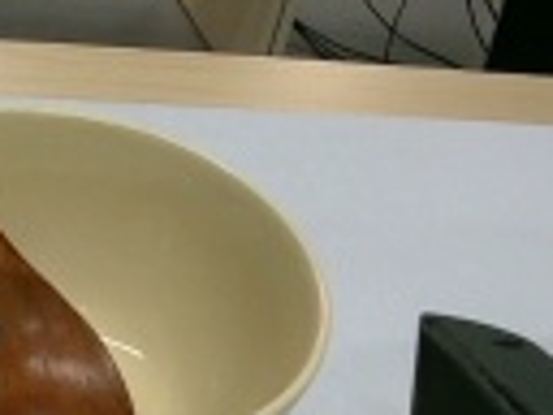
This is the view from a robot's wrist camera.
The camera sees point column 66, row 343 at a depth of 0.214 meters.
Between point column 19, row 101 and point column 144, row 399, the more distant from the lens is point column 19, row 101.
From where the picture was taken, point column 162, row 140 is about 0.252 meters away.
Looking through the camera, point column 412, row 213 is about 0.398 meters away.
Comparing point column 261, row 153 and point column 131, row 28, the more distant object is point column 131, row 28.
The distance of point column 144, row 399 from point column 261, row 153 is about 0.178 meters.
